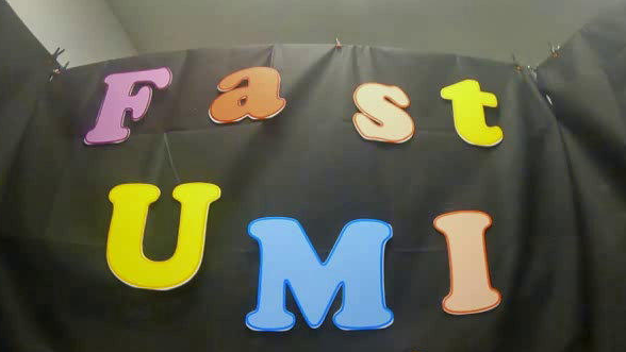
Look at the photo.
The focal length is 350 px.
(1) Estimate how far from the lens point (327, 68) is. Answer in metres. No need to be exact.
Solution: 1.05 m
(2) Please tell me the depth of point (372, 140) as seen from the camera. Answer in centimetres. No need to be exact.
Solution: 93 cm
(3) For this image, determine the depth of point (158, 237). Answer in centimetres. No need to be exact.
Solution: 81 cm
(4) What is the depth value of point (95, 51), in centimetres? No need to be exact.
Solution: 172 cm
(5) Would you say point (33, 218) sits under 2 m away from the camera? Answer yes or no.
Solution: yes
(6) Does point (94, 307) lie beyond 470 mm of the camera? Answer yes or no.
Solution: yes
